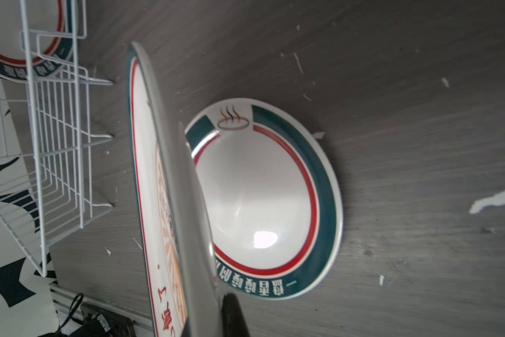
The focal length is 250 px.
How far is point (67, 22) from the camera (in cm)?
34.9
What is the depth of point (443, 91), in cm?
15.5
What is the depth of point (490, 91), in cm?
14.3
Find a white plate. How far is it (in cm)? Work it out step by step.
Pixel: (269, 183)
Edge pixels: (248, 99), (293, 296)
Apparent span = √((293 − 248)² + (296 − 99)²) = 202 px
Actual span ≈ 16.4 cm
Distance from the camera = focal length × actual span ÷ apparent span = 250 × 16.4 ÷ 202 = 20.3 cm
